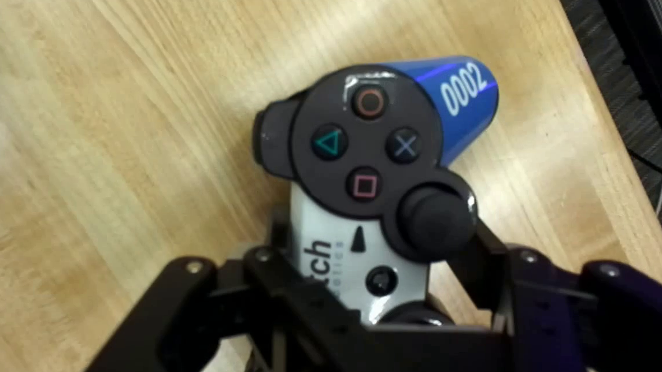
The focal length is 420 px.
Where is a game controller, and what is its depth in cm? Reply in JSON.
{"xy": [362, 137], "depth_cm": 13.0}
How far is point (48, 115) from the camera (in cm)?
18.1
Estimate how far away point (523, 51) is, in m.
0.19
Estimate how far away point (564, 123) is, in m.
0.20
